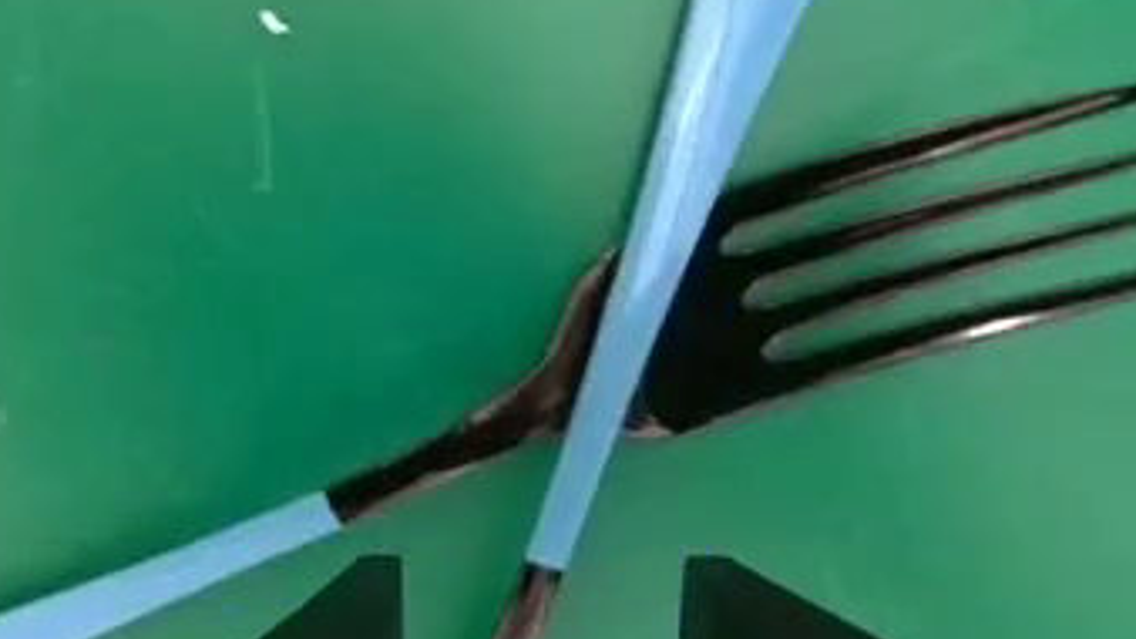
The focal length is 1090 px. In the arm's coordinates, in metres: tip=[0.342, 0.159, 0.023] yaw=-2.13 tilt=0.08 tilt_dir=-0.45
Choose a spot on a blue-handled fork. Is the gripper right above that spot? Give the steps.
Blue-handled fork: at (714, 351)
Spot straight below the gripper: (533, 498)
Offset right in the picture ≈ 0.022 m
Offset up in the picture ≈ 0.018 m
Picture right, in the arm's axes = (cos(yaw), sin(yaw)) = (cos(-2.13), sin(-2.13)) = (-0.531, -0.848)
Picture up, in the arm's axes = (-sin(yaw), cos(yaw)) = (0.848, -0.531)
Move = offset right × picture right + offset up × picture up = 0.022 × (-0.531, -0.848) + 0.018 × (0.848, -0.531) = (0.004, -0.028) m
New position = tip + move = (0.342, 0.159) + (0.004, -0.028) = (0.346, 0.131) m
Length of the move = √(0.004² + (-0.028)²) = 0.028 m
Lined up (within 0.02 m)? 0.028 ≥ 0.02, so no
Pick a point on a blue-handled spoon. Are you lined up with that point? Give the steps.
Blue-handled spoon: at (710, 129)
Spot straight below the gripper: (533, 498)
Offset right in the picture ≈ 0.020 m
Offset up in the picture ≈ 0.044 m
Picture right, in the arm's axes = (cos(yaw), sin(yaw)) = (cos(-2.13), sin(-2.13)) = (-0.531, -0.848)
Picture up, in the arm's axes = (-sin(yaw), cos(yaw)) = (0.848, -0.531)
Move = offset right × picture right + offset up × picture up = 0.020 × (-0.531, -0.848) + 0.044 × (0.848, -0.531) = (0.027, -0.040) m
New position = tip + move = (0.342, 0.159) + (0.027, -0.040) = (0.369, 0.119) m
Length of the move = √(0.027² + (-0.040)²) = 0.048 m
Lined up (within 0.02 m)? 0.048 ≥ 0.02, so no
